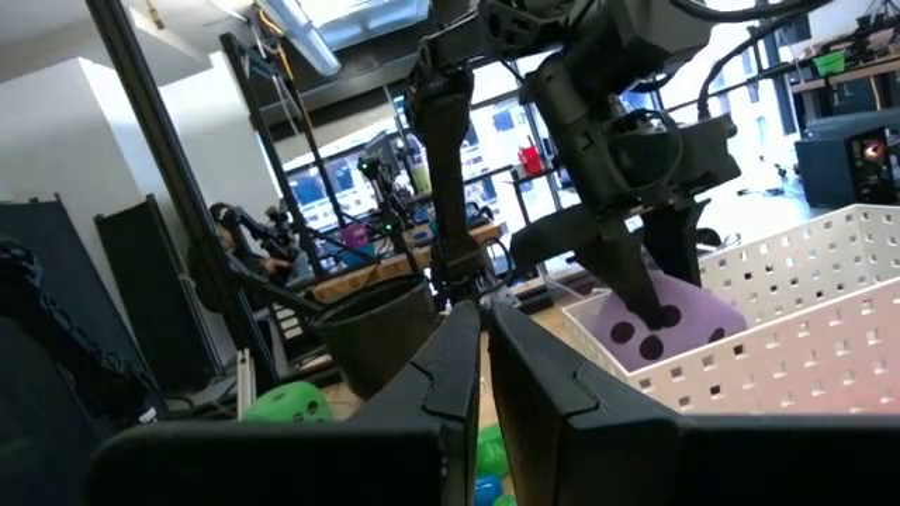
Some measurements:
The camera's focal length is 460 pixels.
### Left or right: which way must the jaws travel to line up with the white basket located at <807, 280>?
Right

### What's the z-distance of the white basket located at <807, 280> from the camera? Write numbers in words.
Forty-one centimetres

